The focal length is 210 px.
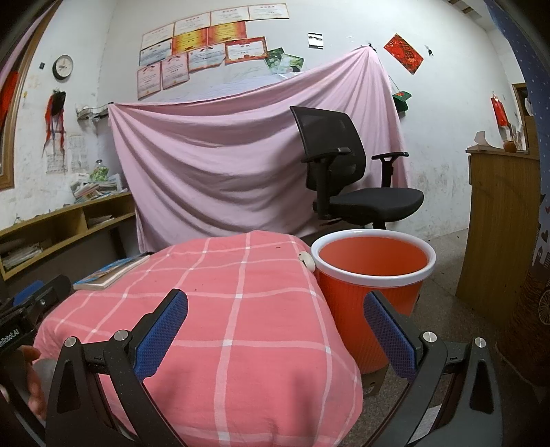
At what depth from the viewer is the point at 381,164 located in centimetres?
116.4

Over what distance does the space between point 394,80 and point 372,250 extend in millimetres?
1422

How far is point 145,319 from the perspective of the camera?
0.249 ft

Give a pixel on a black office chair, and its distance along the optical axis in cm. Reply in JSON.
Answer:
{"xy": [347, 179], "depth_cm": 112.3}

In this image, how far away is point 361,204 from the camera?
718 mm

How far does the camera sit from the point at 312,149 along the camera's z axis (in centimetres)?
89.9

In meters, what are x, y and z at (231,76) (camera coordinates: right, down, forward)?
(-0.259, -0.964, 1.059)

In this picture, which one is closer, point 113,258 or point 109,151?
point 109,151

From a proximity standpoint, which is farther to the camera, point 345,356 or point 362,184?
point 362,184

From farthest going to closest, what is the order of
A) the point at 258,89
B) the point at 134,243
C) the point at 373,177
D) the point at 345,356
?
the point at 134,243 → the point at 373,177 → the point at 258,89 → the point at 345,356

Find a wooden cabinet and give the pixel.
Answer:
(495,234)

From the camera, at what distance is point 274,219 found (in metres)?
1.235

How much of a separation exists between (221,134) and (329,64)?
0.842 meters

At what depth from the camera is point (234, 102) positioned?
106.1 centimetres

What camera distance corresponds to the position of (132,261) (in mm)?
459

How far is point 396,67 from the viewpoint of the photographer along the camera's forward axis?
1037 mm

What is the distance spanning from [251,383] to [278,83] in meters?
1.347

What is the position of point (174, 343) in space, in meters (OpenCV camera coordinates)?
(-0.104, 0.122, 0.184)

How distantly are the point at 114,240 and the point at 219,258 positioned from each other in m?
1.337
